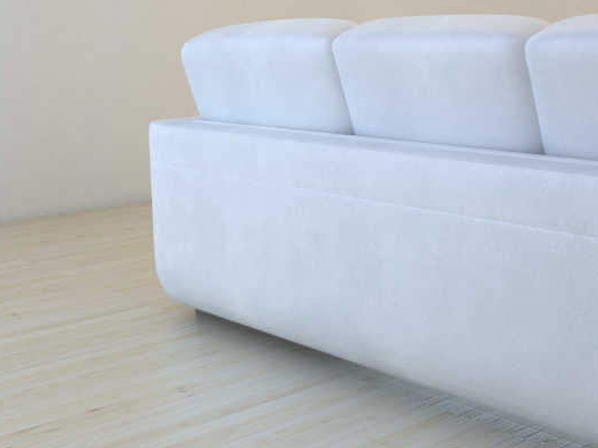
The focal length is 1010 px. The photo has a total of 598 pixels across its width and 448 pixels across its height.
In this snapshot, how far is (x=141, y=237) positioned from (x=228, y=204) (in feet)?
5.20

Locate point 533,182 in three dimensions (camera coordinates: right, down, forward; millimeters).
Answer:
(440, -78, 1855)

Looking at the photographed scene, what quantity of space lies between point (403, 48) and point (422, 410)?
2.61 ft

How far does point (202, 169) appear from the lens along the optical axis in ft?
8.90

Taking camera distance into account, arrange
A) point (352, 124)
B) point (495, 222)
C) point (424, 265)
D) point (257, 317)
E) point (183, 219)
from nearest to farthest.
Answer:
point (495, 222), point (424, 265), point (352, 124), point (257, 317), point (183, 219)

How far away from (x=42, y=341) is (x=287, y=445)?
1015 millimetres

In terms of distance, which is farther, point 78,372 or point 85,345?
point 85,345

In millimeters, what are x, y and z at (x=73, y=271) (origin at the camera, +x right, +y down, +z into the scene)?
(-783, 164, 3614)

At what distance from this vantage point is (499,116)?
6.70ft

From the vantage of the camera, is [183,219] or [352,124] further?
[183,219]

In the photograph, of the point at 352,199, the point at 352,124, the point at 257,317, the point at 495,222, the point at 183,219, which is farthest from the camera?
the point at 183,219

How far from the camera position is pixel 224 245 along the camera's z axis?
268 cm

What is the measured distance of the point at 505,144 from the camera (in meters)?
2.06

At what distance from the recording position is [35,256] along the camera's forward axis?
387 centimetres

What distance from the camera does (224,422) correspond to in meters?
2.20

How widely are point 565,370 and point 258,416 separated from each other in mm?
705

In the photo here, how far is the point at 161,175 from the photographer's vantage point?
113 inches

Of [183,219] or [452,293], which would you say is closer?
[452,293]

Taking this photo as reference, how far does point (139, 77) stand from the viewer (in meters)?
4.87

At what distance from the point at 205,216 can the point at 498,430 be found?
3.37ft

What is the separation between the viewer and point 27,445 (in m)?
2.13

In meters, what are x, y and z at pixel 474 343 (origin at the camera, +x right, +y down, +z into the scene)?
(0.36, 0.24, 2.03)

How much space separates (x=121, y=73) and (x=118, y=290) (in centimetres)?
176
